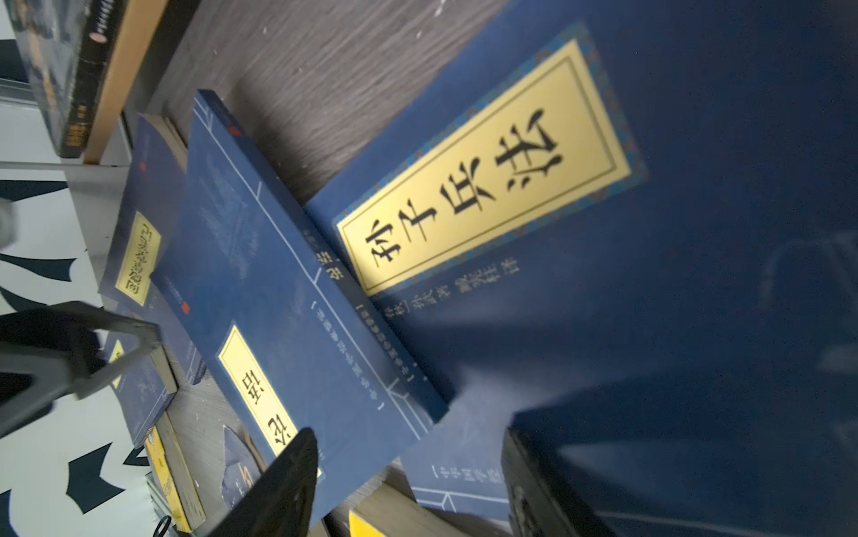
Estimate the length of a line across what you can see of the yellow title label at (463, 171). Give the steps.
Physical size ~ 9.1 cm
Endpoints: (338, 230), (604, 106)
Size in pixels = sqrt((604 - 338)**2 + (230 - 106)**2) = 293 px
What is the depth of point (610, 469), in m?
0.08
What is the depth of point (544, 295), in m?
0.08
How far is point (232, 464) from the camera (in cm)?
23.1
